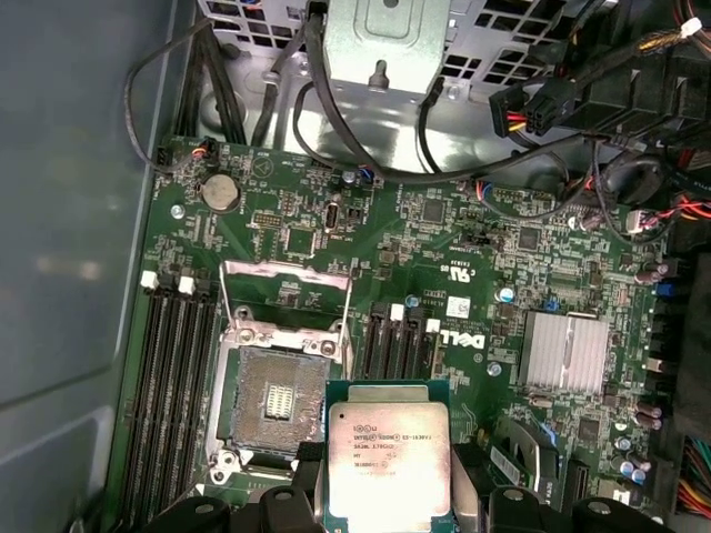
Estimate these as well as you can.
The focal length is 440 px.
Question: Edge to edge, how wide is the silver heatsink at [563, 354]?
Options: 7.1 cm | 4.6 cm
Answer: 4.6 cm

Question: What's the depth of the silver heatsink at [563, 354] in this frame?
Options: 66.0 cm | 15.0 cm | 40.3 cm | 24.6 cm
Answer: 24.6 cm

